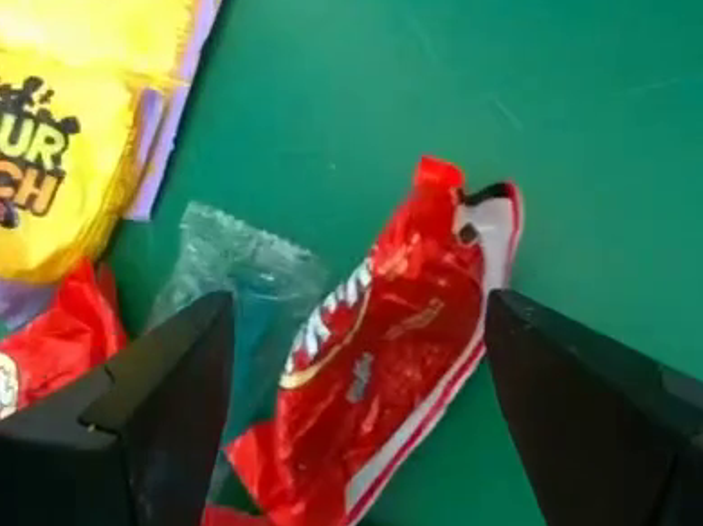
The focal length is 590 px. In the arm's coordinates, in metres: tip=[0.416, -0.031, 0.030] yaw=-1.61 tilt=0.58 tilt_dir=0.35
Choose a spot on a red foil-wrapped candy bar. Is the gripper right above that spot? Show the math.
Red foil-wrapped candy bar: at (383, 352)
Going straight down, the gripper lands at: (365, 325)
Gap right in the image: about 0.003 m
Gap up in the image: about -0.005 m
Image right, in the arm's axes = (cos(yaw), sin(yaw)) = (cos(-1.61), sin(-1.61)) = (-0.039, -0.999)
Image up, in the arm's axes = (-sin(yaw), cos(yaw)) = (0.999, -0.039)
Move = gap right * image right + gap up * image up = 0.003 * (-0.039, -0.999) + (-0.005) * (0.999, -0.039) = (-0.005, -0.003) m
Target = tip + move = (0.416, -0.031) + (-0.005, -0.003) = (0.411, -0.034) m
Length of the move = sqrt((-0.005)^2 + (-0.003)^2) = 0.006 m
Lined up (within 0.02 m)? 0.006 < 0.02, so yes
